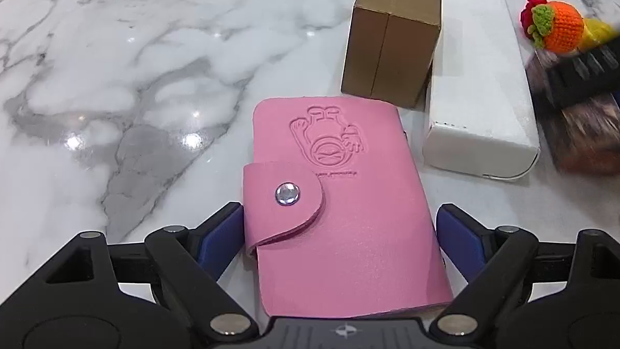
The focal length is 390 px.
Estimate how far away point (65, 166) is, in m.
0.160
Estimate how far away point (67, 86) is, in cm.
19.4
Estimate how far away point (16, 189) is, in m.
0.146
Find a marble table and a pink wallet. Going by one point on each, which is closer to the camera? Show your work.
Marble table: pixel (112, 63), depth ≈ 21.0 cm
Pink wallet: pixel (344, 213), depth ≈ 13.8 cm
Compare the depths: 13.8 < 21.0
Answer: pink wallet
